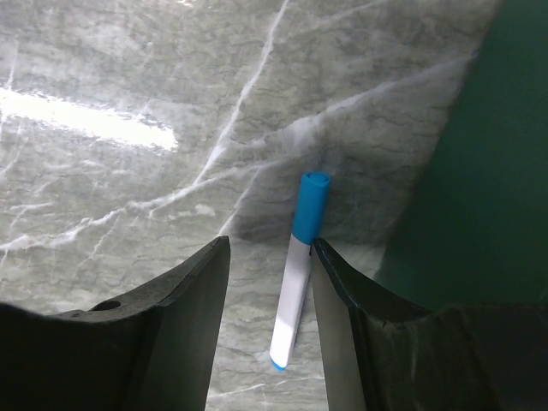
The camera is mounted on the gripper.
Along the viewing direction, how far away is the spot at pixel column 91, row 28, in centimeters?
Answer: I'd say 11.6 centimeters.
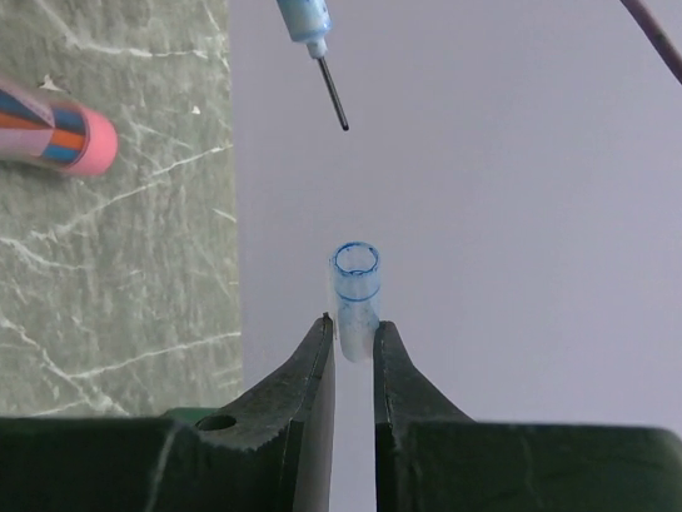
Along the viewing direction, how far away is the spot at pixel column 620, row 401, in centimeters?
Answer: I'd say 57.6 centimeters.
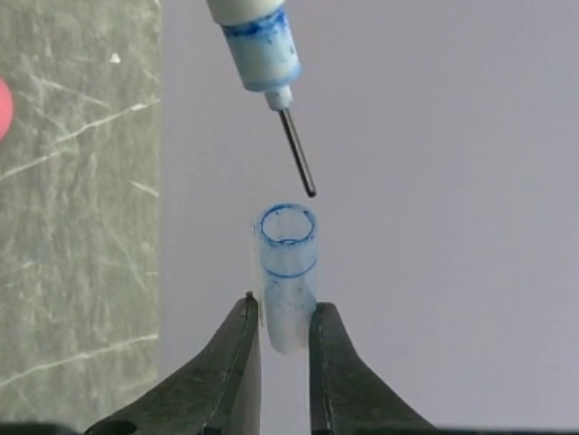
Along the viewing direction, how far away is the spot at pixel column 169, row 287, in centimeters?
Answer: I'd say 63.9 centimeters.
